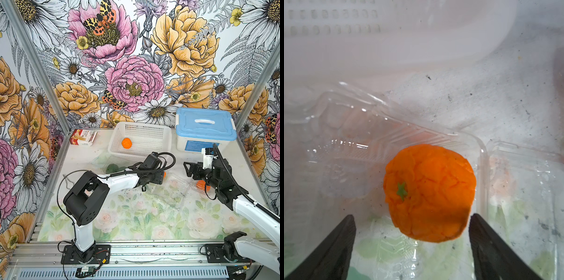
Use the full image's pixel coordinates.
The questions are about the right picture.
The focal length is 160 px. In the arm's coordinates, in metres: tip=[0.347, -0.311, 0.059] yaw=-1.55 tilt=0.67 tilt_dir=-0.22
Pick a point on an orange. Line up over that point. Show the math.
Orange: at (429, 192)
Going straight down, the gripper lands at: (414, 224)
Gap right in the picture ≈ 0.007 m
Gap up in the picture ≈ 0.018 m
Picture right, in the arm's axes = (cos(yaw), sin(yaw)) = (cos(-1.55), sin(-1.55)) = (0.021, -1.000)
Picture up, in the arm's axes = (-sin(yaw), cos(yaw)) = (1.000, 0.021)
Move = gap right × picture right + gap up × picture up = 0.007 × (0.021, -1.000) + 0.018 × (1.000, 0.021) = (0.018, -0.007) m
New position = tip + move = (0.347, -0.311) + (0.018, -0.007) = (0.365, -0.318) m
Distance to move = √(0.018² + (-0.007)²) = 0.019 m
Lined up before moving (within 0.02 m)? 0.019 < 0.02, so yes
